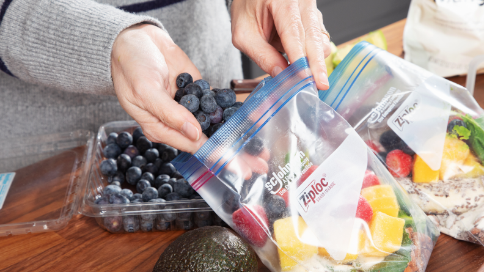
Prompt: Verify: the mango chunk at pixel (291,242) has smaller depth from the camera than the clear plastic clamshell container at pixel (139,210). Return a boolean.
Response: True

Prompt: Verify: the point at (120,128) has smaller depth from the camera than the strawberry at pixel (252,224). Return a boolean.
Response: False

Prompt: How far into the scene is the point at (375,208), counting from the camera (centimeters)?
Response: 38.1 cm.

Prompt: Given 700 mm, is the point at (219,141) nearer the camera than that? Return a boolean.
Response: True

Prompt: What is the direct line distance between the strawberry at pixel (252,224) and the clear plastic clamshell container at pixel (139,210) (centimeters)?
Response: 11.6 cm.

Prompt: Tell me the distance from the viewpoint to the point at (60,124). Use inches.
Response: 25.2 in.

